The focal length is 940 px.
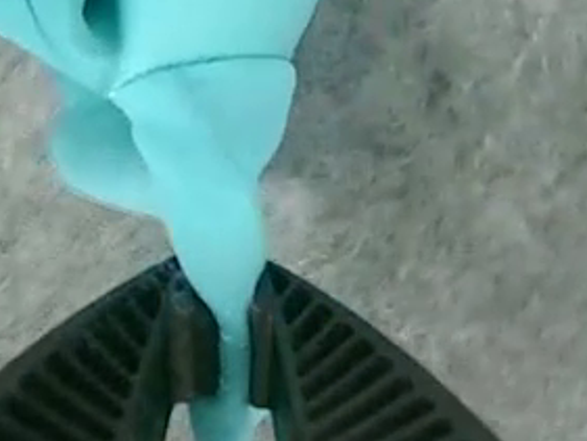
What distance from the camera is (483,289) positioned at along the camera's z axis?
299mm

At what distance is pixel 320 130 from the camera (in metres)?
0.274

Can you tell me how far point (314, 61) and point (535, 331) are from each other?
0.114 m

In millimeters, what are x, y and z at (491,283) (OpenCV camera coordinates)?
(62, 19, 298)

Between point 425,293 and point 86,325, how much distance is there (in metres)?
0.192

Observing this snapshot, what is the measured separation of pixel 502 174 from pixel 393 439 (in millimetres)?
202

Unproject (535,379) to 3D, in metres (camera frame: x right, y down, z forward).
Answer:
(0.078, 0.051, 0.311)

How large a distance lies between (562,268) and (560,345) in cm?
2.6

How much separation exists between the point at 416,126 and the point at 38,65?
4.33 inches

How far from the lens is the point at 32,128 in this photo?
0.843 feet

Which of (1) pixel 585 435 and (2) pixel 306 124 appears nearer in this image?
(2) pixel 306 124

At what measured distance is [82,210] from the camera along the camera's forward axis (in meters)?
0.266

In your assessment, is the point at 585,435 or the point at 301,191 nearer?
the point at 301,191

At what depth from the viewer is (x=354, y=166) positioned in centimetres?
27.9

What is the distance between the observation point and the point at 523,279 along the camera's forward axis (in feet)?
0.984

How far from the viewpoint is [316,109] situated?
27.2 cm

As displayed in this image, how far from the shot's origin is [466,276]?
0.971 ft

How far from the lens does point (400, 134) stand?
0.279 metres

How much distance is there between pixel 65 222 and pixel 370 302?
0.310ft

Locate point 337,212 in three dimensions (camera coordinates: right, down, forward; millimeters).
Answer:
(13, -3, 282)
